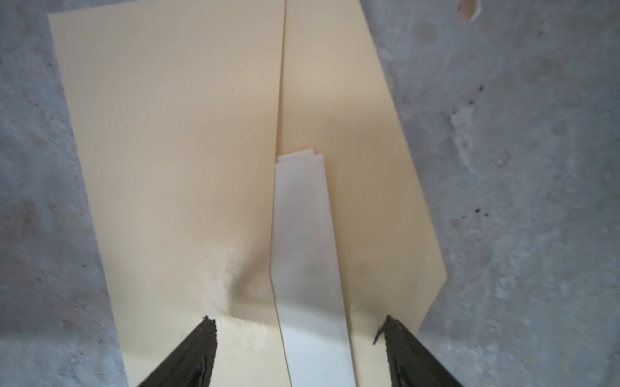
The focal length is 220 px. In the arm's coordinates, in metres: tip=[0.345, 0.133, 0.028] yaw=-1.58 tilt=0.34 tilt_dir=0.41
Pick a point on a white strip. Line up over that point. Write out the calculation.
White strip: pixel (304, 260)
Going straight down, the gripper lands at: (300, 313)
Error right in the image: about 0.002 m
Error up in the image: about 0.026 m
Image right, in the arm's axes = (cos(yaw), sin(yaw)) = (cos(-1.58), sin(-1.58)) = (-0.009, -1.000)
Image up, in the arm's axes = (-sin(yaw), cos(yaw)) = (1.000, -0.009)
Move = error right * image right + error up * image up = 0.002 * (-0.009, -1.000) + 0.026 * (1.000, -0.009) = (0.026, -0.002) m
New position = tip + move = (0.345, 0.133) + (0.026, -0.002) = (0.371, 0.131) m
Distance to move = sqrt(0.026^2 + (-0.002)^2) = 0.026 m
Lined up before moving (within 0.02 m)? 0.026 >= 0.02, so no
